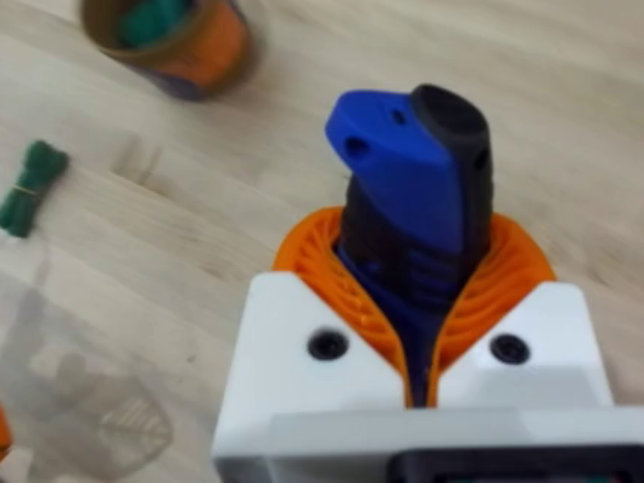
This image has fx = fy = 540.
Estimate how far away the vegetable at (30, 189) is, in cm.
57.9
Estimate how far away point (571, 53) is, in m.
0.55
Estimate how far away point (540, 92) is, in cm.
53.6
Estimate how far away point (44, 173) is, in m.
0.59
